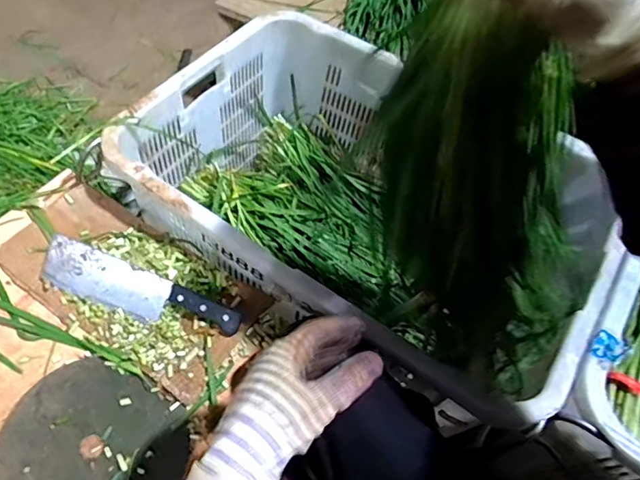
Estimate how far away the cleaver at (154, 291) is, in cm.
63.8
